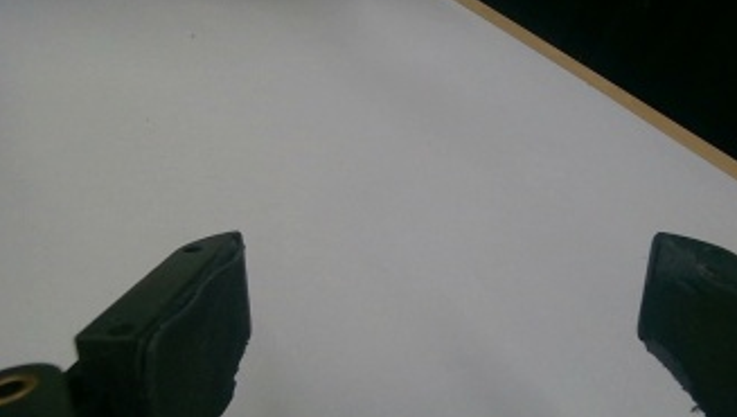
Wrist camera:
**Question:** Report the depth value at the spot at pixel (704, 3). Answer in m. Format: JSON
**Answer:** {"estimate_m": 1.265}

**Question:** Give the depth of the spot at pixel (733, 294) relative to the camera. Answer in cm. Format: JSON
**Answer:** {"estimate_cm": 6.9}

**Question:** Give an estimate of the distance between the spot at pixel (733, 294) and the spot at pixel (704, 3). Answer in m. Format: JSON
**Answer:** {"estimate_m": 1.570}

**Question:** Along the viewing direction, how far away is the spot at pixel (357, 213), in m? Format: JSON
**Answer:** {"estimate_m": 0.227}

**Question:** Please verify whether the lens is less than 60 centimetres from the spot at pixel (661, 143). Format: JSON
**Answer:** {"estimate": true}

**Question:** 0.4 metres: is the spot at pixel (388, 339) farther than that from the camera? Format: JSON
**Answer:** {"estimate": false}

